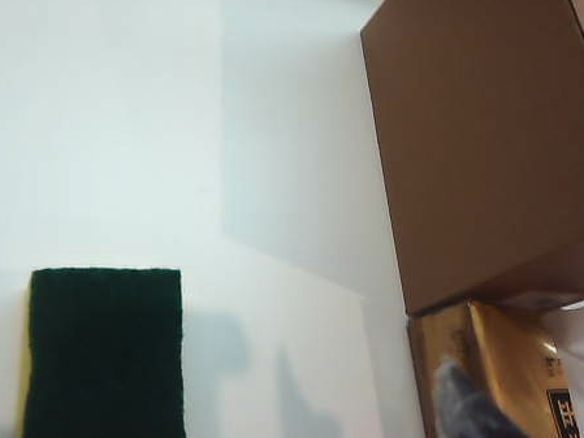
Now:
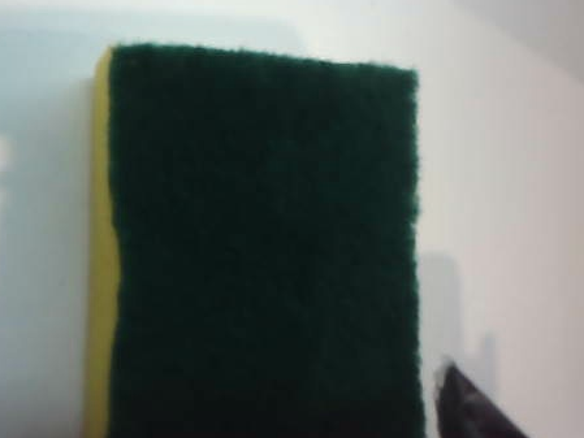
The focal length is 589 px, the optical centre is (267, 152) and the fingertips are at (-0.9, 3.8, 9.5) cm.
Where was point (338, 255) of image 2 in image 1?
[140, 357]
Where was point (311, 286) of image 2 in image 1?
[125, 373]
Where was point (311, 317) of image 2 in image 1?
[125, 388]
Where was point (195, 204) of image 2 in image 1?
[68, 336]
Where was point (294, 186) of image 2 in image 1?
[117, 325]
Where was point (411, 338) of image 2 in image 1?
[179, 399]
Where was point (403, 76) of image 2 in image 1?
[174, 272]
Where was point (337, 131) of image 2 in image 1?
[140, 299]
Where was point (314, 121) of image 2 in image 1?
[127, 295]
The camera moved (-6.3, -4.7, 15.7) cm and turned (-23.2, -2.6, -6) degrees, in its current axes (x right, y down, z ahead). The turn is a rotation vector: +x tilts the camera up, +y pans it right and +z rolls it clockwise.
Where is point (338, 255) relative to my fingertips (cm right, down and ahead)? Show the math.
Same point in image 1: (140, 357)
Lens distortion: small
With the camera's turn undone = (140, 357) rotated by (23.2, 2.6, 6) degrees = (166, 98)
Shift in x = 166 − 338 = -172 px
Pixels from centre = 166 − 267 = -101 px
Depth = (focal length × move right − pixels from centre × move ahead) ÷ shift = (589 × (-6.3) − (-101) × 15.7) ÷ (-172) = (-3710.7 − (-1585.7)) ÷ (-172) = -2125 ÷ (-172) = 12.4 cm
Right of the camera = (x − centre x) × depth ÷ focal length = (338 − 267) × 12.4 ÷ 589 = 1.5 cm
Down from the camera = (y − centre y) × depth ÷ focal length = (255 − 152) × 12.4 ÷ 589 = 2.2 cm
From the fingertips = (right, down, depth) − fingertips = (1.5, 2.2, 12.4) − (-0.9, 3.8, 9.5) = (2.4, -1.6, 2.9) cm
Is that point where the fingertips would close? no
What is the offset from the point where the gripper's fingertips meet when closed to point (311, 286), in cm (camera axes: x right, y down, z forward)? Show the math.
Same point in image 1: (125, 373)
Lens distortion: small
With the camera's turn undone = (125, 373) rotated by (23.2, 2.6, 6) degrees = (152, 111)
Shift in y = 111 − 286 = -175 px
Pixels from centre = 111 − 152 = -41 px
Depth = (focal length × move down − pixels from centre × move ahead) ÷ shift = (589 × (-4.7) − (-41) × 15.7) ÷ (-175) = (-2768.3 − (-643.7)) ÷ (-175) = -2124.6 ÷ (-175) = 12.1 cm
Right of the camera = (x − centre x) × depth ÷ focal length = (311 − 267) × 12.1 ÷ 589 = 0.9 cm
Down from the camera = (y − centre y) × depth ÷ focal length = (286 − 152) × 12.1 ÷ 589 = 2.8 cm
From the fingertips = (right, down, depth) − fingertips = (0.9, 2.8, 12.1) − (-0.9, 3.8, 9.5) = (1.8, -1.0, 2.6) cm
Is that point where the fingertips would close? no
